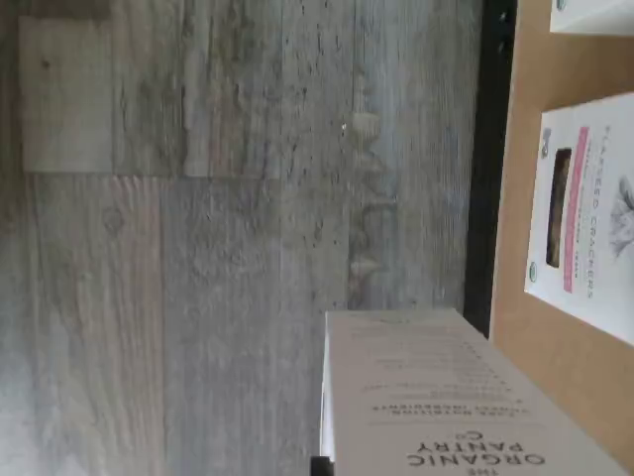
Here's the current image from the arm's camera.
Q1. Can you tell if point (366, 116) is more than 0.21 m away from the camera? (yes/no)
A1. yes

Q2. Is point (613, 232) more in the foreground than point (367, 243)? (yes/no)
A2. yes

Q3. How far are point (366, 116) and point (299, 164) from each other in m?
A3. 0.062 m

